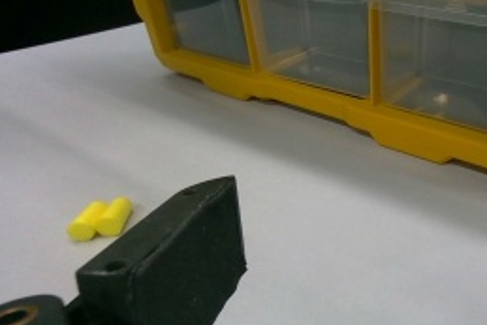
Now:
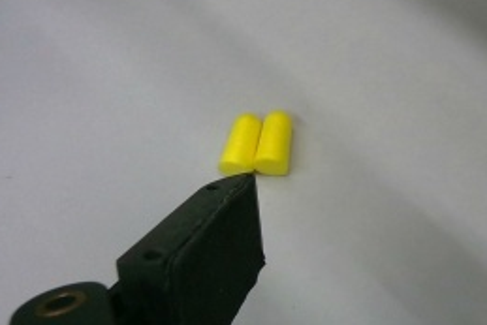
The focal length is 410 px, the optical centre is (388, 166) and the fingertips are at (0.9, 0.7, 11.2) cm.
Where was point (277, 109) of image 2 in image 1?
[121, 195]
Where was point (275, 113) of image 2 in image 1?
[119, 197]
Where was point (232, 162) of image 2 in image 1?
[79, 223]
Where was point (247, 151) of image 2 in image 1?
[92, 217]
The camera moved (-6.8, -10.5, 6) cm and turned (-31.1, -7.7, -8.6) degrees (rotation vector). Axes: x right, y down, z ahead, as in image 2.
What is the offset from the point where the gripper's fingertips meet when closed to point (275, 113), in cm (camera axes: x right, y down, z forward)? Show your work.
In image 1: (119, 197)
Lens distortion: small
Without the rotation = (119, 197) rotated by (31.1, 7.7, 8.6) degrees = (178, -75)
Shift in y = -75 − 113 = -188 px
Pixels from centre = -75 − 166 = -241 px
Depth = (focal length × move down − pixels from centre × move ahead) / shift = (410 × (-10.5) − (-241) × 6) / (-188) = (-4305 − (-1446)) / (-188) = -2859 / (-188) = 15.2 cm
Right of the camera = (x − centre x) × depth / focal length = (275 − 388) × 15.2 / 410 = -4.2 cm
Down from the camera = (y − centre y) × depth / focal length = (113 − 166) × 15.2 / 410 = -2.0 cm
From the fingertips = (right, down, depth) − fingertips = (-4.2, -2.0, 15.2) − (0.9, 0.7, 11.2) = (-5.1, -2.7, 4.0) cm
Between the fingers? no
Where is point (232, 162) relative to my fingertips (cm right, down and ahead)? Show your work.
In image 1: (79, 223)
Lens distortion: small
Without the rotation = (79, 223) rotated by (31.1, 7.7, 8.6) degrees = (144, -50)
Shift in y = -50 − 162 = -212 px
Pixels from centre = -50 − 166 = -216 px
Depth = (focal length × move down − pixels from centre × move ahead) / shift = (410 × (-10.5) − (-216) × 6) / (-212) = (-4305 − (-1296)) / (-212) = -3009 / (-212) = 14.2 cm
Right of the camera = (x − centre x) × depth / focal length = (232 − 388) × 14.2 / 410 = -5.4 cm
Down from the camera = (y − centre y) × depth / focal length = (162 − 166) × 14.2 / 410 = -0.1 cm
From the fingertips = (right, down, depth) − fingertips = (-5.4, -0.1, 14.2) − (0.9, 0.7, 11.2) = (-6.3, -0.8, 3.0) cm
Between the fingers? no
